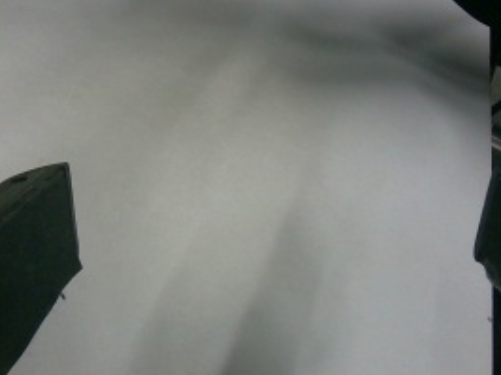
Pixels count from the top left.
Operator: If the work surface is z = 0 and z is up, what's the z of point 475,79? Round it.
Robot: Point 475,79 is 0 cm above the work surface.
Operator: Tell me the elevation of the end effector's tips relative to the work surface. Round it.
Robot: The fingertips are 5 cm off the work surface.
